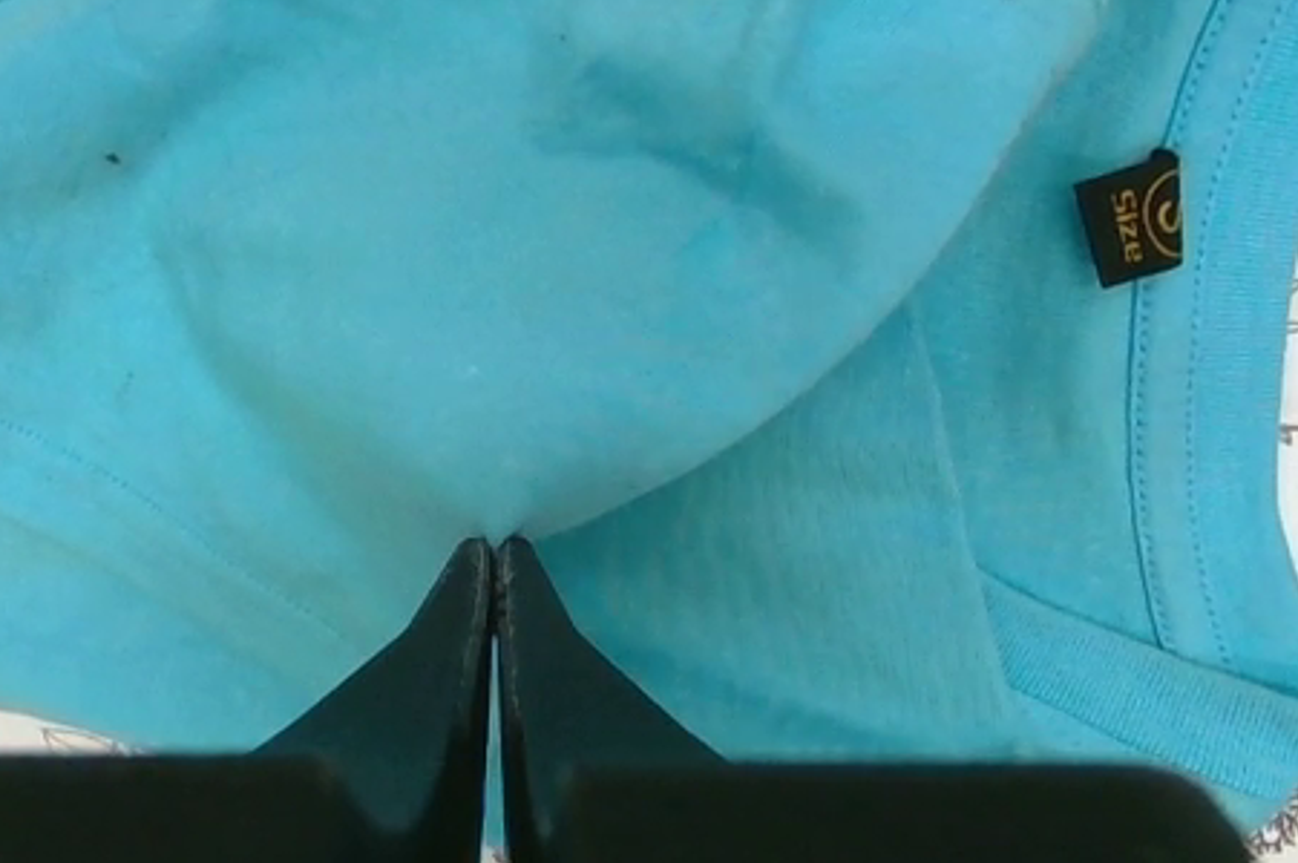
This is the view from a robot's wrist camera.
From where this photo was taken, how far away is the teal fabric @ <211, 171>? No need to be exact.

About 19 centimeters.

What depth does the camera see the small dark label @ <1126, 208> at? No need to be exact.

About 16 centimeters.

